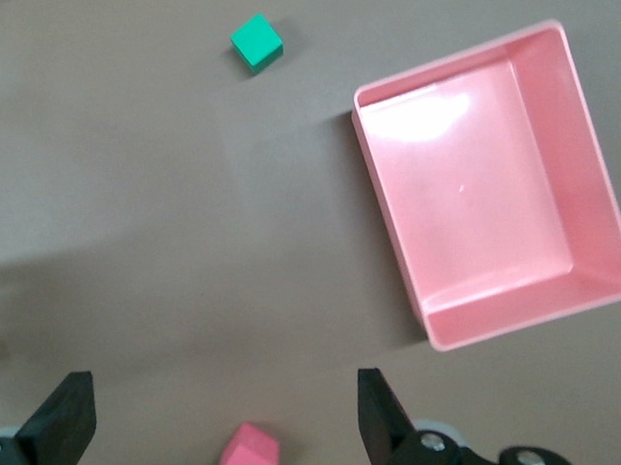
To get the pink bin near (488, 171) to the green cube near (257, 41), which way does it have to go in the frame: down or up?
up
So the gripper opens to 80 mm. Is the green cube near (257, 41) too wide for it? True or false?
false
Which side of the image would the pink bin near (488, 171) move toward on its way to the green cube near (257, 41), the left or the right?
left
